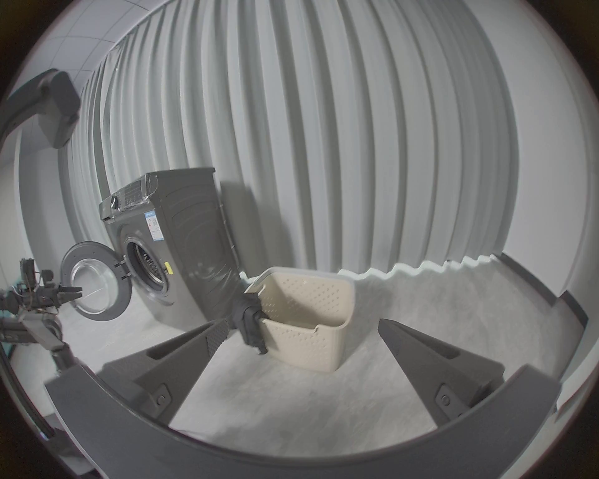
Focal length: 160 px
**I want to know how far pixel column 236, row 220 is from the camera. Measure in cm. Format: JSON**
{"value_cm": 102.4}

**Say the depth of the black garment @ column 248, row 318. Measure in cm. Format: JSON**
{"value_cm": 46.9}

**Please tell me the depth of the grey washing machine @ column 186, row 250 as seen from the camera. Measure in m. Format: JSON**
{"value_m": 0.569}

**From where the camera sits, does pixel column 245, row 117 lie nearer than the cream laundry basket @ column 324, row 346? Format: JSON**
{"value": false}

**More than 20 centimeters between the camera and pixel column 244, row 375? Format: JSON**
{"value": true}

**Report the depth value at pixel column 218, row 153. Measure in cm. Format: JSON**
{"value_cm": 84.7}

